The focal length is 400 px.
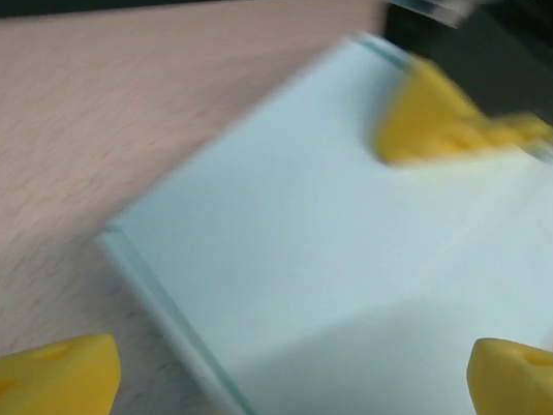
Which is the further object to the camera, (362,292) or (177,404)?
(177,404)

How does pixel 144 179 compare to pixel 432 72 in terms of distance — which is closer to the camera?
pixel 432 72

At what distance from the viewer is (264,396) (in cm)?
12.9

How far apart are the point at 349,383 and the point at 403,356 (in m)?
0.02

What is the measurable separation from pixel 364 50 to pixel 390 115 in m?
0.05

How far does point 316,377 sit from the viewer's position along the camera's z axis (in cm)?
13.0

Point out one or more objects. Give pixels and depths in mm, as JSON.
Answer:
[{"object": "blurred box", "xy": [308, 263], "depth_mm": 146}]

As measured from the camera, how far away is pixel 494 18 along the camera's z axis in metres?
0.15

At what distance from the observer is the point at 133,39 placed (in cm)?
44.9

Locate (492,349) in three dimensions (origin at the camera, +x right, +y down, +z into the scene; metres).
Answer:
(0.045, 0.030, 0.082)

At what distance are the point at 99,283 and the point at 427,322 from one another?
19.5 cm

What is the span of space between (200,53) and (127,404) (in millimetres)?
368

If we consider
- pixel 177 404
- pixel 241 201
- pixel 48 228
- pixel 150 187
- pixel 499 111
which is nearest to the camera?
pixel 499 111

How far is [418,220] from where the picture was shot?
150mm

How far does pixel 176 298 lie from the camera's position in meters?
0.14

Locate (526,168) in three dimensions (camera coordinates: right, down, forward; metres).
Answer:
(0.100, -0.016, 0.157)

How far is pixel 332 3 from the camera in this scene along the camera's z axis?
0.61 metres

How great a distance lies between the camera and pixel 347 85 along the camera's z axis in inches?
7.15
